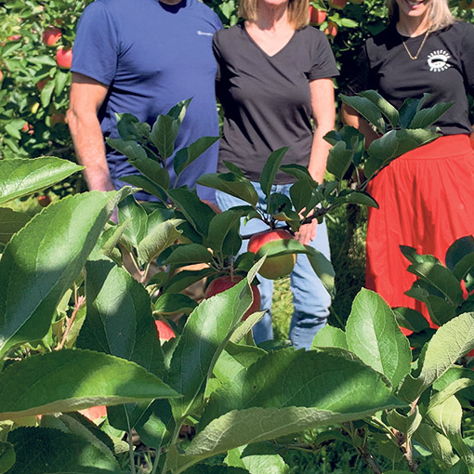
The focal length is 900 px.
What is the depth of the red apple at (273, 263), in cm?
112.3
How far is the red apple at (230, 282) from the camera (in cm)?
105.2
